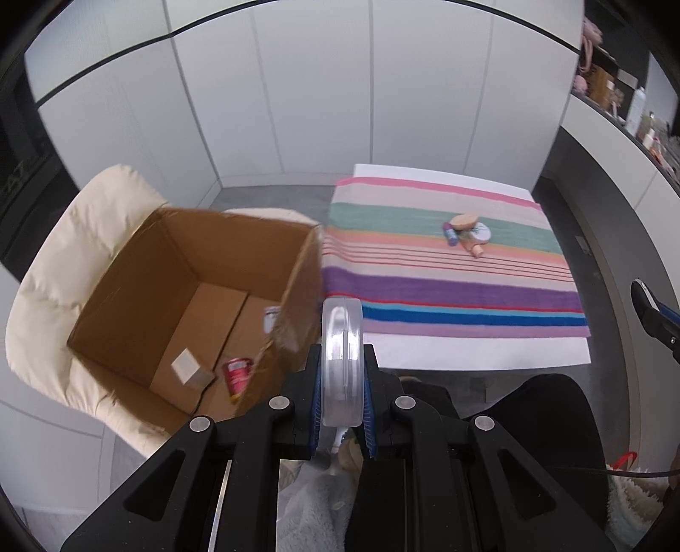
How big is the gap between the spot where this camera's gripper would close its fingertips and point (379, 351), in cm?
27.6

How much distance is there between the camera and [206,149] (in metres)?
1.172

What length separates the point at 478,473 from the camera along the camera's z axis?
0.048 metres

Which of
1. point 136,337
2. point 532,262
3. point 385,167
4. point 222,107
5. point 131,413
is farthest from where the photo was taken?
point 222,107

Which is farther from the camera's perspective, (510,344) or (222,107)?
(222,107)

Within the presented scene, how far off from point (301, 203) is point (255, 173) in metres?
0.353

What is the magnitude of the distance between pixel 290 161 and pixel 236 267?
1018 millimetres

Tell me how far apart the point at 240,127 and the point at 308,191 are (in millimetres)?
512

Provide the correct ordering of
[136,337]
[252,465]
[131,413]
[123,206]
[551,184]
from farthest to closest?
[551,184] > [123,206] > [136,337] > [131,413] > [252,465]

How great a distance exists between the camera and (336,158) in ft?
3.881

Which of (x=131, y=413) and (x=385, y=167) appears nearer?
(x=131, y=413)

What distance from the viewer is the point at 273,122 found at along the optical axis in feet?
3.409

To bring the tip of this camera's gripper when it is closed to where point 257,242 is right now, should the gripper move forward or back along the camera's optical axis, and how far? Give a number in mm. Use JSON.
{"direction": "forward", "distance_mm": 224}

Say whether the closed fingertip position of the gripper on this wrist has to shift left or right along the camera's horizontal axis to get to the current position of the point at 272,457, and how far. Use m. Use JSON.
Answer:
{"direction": "left", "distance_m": 0.017}

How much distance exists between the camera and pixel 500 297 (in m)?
0.426

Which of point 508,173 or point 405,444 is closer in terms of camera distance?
point 405,444

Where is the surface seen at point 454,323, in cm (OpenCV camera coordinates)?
(19.6, 6.1, 40.7)

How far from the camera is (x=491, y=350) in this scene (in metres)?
0.376

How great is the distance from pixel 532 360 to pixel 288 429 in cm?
46.9

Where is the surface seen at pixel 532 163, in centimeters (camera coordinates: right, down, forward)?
(97.5, -62.3, 93.2)

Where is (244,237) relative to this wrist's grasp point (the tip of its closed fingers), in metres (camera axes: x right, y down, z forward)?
(-0.135, -0.106, 0.224)

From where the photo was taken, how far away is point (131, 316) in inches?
13.36

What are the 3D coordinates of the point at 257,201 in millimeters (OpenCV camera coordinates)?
(-434, -467, 1310)

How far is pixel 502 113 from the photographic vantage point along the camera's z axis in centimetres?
78.1

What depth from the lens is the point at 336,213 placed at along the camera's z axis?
555 millimetres

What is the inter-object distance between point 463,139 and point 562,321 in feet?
3.113

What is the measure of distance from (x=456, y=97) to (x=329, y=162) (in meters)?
0.705
